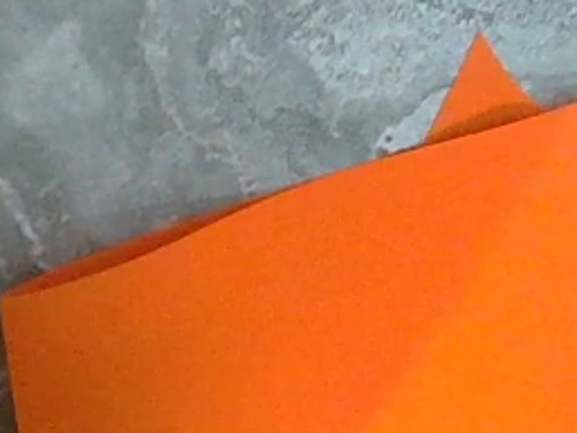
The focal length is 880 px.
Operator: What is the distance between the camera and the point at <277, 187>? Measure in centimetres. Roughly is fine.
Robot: 9cm
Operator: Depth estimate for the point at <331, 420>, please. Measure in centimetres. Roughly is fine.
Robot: 10cm
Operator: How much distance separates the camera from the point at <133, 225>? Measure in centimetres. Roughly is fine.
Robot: 8cm
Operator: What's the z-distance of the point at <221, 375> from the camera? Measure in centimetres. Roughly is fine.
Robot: 9cm
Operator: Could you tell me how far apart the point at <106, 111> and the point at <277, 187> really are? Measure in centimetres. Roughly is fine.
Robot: 2cm
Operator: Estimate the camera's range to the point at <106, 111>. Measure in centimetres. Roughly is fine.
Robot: 8cm
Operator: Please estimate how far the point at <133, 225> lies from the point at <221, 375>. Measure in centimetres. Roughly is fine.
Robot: 2cm
